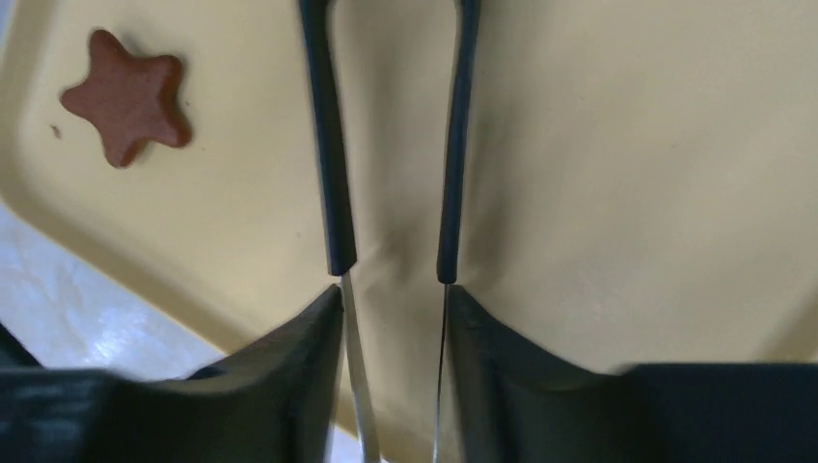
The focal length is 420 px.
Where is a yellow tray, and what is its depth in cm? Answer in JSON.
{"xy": [640, 253], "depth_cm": 14.3}
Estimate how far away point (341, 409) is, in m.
0.171
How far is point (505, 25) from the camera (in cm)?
14.0
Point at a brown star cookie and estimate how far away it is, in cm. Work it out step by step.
Pixel: (123, 98)
Edge pixels: (106, 157), (155, 56)
Size in pixels = √((155 - 106)² + (157 - 56)²) = 112 px
Actual size ≈ 4.4 cm
Distance from the camera = focal length · actual size / size in pixels = 420 · 4.4 / 112 = 16.5 cm
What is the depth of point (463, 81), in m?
0.141
